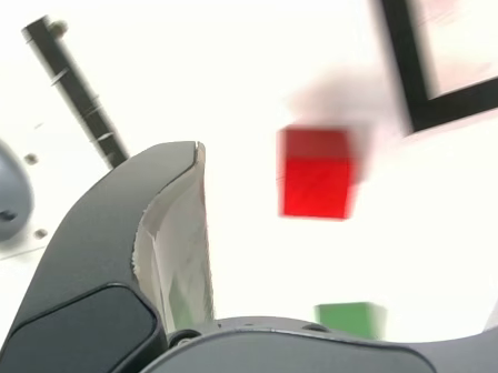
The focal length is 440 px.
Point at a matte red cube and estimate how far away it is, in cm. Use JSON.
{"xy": [317, 155], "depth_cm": 23.4}
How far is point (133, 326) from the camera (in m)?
0.067
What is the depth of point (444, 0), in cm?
21.6
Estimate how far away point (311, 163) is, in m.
0.232
